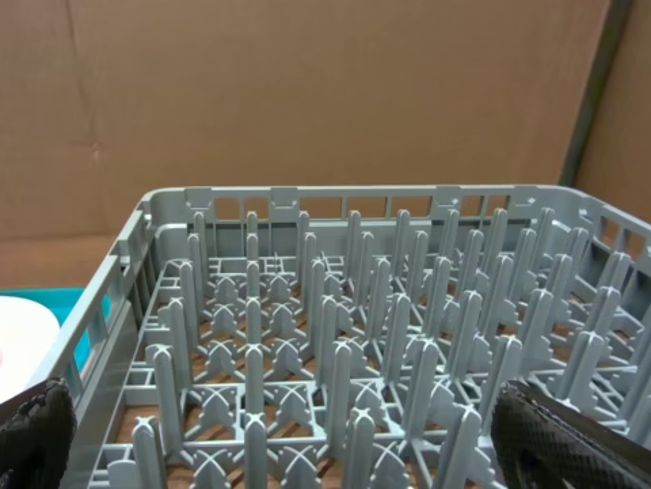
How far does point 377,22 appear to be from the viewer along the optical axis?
0.525 metres

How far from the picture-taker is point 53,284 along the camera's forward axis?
0.459 metres

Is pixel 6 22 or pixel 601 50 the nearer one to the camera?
pixel 6 22

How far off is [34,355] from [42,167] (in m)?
0.294

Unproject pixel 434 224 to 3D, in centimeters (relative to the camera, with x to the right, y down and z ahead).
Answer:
(12.2, -2.2, 51.3)

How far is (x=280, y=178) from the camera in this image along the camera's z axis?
0.584 m

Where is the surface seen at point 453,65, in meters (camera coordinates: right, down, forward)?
(0.158, -0.223, 0.565)

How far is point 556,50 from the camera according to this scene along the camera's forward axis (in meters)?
0.584

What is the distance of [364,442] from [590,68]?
0.601 metres

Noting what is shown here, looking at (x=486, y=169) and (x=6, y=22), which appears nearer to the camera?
(x=6, y=22)

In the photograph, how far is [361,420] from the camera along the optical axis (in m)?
0.213

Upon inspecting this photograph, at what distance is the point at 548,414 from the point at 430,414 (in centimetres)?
23.5

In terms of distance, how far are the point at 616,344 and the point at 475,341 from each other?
0.123 meters

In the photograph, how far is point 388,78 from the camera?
21.89 inches

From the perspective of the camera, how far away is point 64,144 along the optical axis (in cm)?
51.0

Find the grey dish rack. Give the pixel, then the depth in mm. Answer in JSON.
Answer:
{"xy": [395, 338], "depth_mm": 322}

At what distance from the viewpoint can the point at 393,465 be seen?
9.88 inches

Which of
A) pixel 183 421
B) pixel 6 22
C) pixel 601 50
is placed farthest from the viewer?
pixel 601 50
